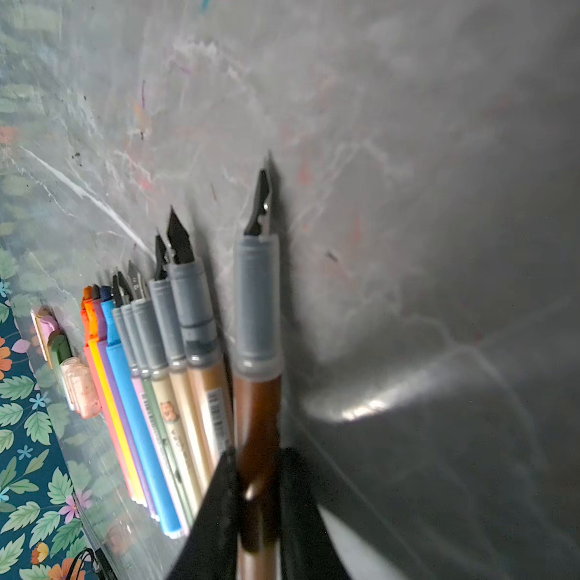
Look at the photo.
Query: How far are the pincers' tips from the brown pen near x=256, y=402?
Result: Roughly 3 centimeters.
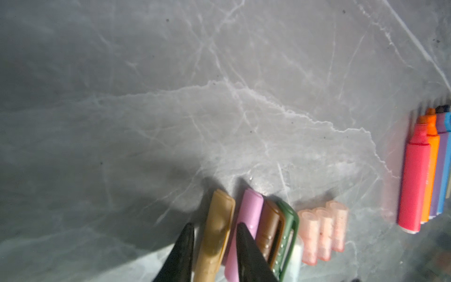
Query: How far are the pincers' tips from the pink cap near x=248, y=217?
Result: Roughly 2 centimeters.
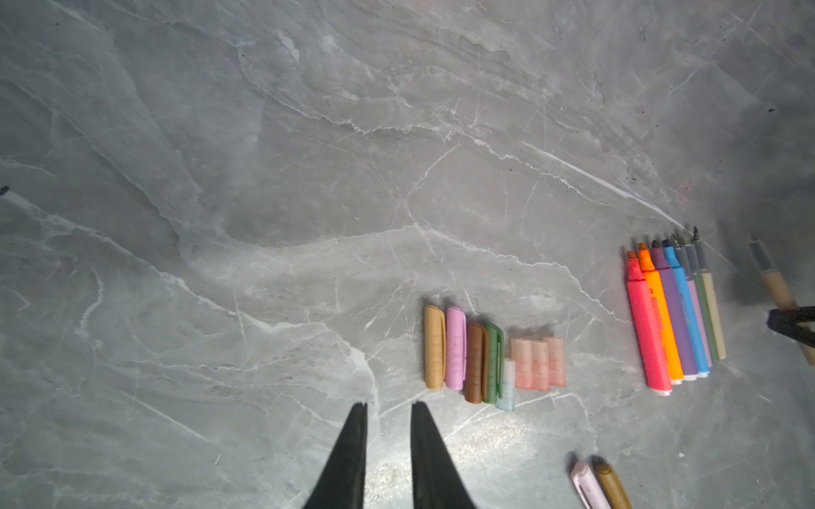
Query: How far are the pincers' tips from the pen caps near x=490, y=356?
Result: Roughly 15 centimeters.
